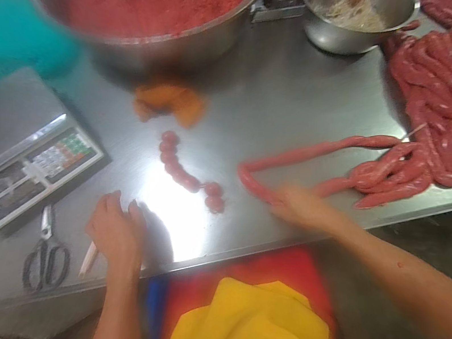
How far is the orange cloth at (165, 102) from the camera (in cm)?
56.9
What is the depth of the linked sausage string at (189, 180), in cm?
51.0
